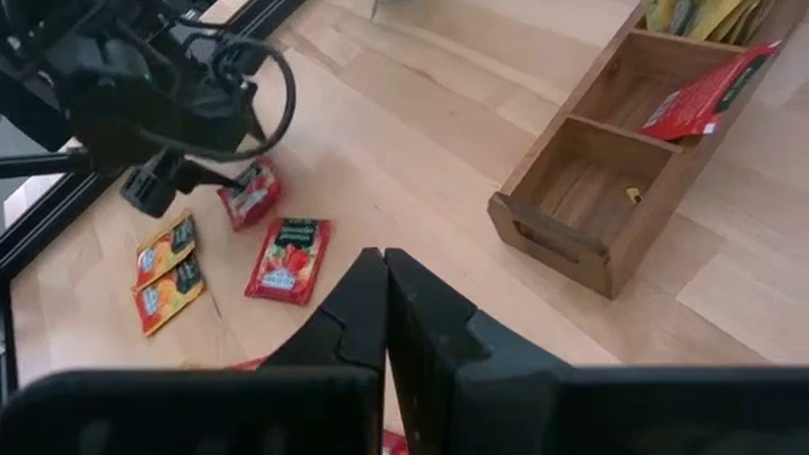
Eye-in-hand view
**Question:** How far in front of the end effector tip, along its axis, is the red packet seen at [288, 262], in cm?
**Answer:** 26.0

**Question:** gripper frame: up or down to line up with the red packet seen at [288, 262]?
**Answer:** down

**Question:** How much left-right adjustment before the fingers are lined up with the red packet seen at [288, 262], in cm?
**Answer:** 6.2 to the left

